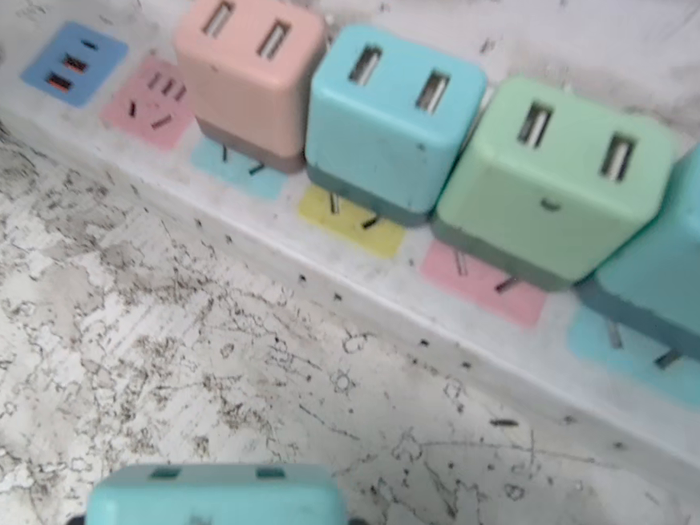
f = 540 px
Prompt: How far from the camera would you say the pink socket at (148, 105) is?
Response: Roughly 199 mm from the viewpoint.

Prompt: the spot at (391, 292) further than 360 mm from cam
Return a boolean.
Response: False

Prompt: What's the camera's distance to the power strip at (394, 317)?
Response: Roughly 175 mm.

